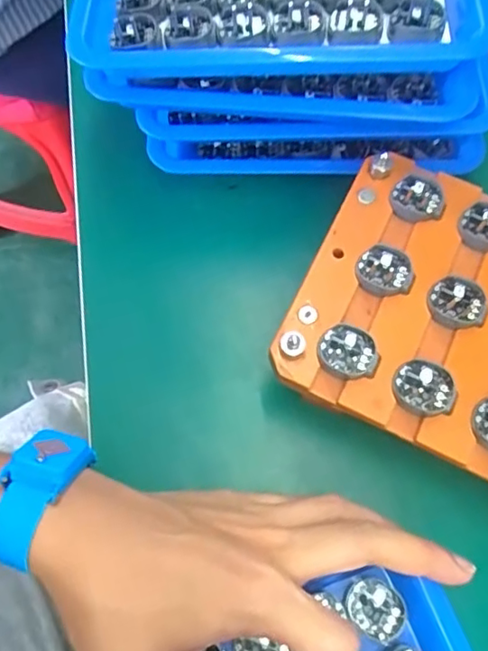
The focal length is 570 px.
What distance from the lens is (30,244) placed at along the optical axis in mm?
1224

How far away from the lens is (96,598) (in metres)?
0.225

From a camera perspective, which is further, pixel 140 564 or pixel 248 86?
pixel 248 86

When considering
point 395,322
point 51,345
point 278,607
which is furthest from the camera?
point 51,345

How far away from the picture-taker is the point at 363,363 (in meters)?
0.277

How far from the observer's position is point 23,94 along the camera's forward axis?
32.12 inches

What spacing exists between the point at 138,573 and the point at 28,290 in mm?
1044

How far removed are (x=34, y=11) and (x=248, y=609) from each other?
73.9 cm

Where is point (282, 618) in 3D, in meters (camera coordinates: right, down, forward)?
(0.015, 0.117, 0.232)

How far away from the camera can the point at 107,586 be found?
0.748ft

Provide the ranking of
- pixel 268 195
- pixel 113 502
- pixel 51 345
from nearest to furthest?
pixel 113 502
pixel 268 195
pixel 51 345

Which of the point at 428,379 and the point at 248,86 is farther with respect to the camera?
the point at 248,86

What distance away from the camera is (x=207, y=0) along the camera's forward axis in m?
0.307

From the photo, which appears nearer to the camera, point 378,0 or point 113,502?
point 113,502

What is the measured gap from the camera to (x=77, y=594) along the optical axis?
0.225 m

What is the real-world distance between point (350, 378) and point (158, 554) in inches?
4.63

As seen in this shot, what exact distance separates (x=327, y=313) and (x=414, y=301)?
0.046 metres

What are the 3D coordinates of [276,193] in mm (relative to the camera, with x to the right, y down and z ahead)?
(22, -89, 375)

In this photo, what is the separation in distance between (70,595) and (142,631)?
0.102ft

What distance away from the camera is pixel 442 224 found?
1.011 feet

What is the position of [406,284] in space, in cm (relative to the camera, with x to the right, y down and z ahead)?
(8.4, -2.1, 29.2)

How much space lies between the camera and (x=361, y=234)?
305 mm

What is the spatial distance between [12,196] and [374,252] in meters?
1.165
